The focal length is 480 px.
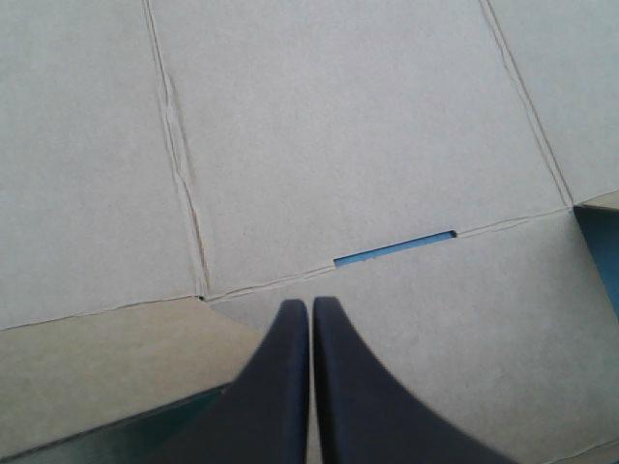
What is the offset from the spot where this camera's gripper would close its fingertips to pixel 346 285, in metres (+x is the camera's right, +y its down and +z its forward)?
(0.017, 0.004, 0.095)

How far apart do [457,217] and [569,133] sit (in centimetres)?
7.6

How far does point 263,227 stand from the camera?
0.722 feet

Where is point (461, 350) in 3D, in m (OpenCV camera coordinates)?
(0.068, 0.063, 0.212)

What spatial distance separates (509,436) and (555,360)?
0.130 ft

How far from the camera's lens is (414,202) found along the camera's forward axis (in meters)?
0.229

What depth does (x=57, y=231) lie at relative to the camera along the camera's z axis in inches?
8.35

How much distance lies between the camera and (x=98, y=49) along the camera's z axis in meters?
0.237

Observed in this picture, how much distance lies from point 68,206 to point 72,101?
0.052 meters

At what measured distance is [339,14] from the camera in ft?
0.833

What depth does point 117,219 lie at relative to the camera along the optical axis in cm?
21.6

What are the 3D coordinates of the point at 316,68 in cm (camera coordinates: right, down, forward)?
(0.6, -7.2, 24.4)

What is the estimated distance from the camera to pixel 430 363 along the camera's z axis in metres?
0.209

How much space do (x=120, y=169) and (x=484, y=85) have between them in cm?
18.6

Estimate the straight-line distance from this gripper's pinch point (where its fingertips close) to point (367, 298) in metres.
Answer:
0.099

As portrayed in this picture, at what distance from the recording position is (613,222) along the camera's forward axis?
211 mm

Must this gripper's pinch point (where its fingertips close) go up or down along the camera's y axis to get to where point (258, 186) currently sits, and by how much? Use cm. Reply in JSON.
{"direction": "up", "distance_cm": 4.2}

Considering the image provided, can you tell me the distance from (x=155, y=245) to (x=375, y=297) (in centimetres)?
10.1

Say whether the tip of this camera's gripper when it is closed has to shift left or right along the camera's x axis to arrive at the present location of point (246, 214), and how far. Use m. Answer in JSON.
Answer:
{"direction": "left", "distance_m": 0.029}

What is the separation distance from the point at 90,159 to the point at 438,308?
0.567 ft

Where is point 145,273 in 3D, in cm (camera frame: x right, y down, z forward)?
(-7.0, 2.9, 21.0)

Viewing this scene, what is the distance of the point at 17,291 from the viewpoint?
0.204m
